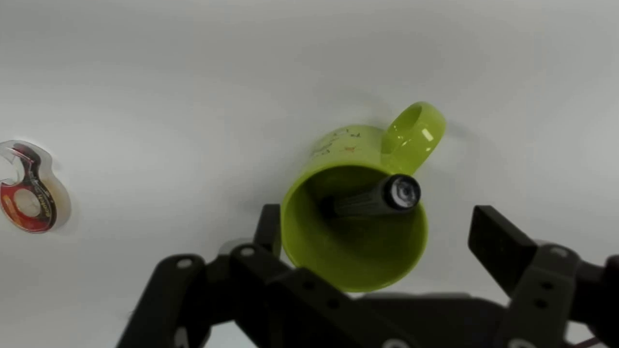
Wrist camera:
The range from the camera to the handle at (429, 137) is 201 millimeters.
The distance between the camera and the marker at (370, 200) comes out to 187 millimeters.
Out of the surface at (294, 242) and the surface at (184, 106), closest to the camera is the surface at (294, 242).
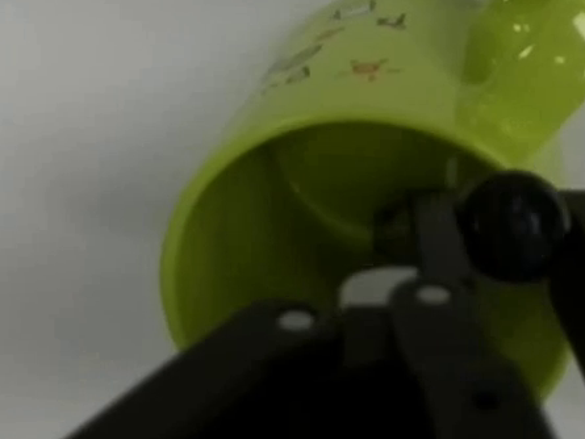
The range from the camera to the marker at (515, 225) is 158 millimeters.
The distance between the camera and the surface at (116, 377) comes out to 347 millimeters.
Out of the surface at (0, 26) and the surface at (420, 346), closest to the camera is the surface at (420, 346).
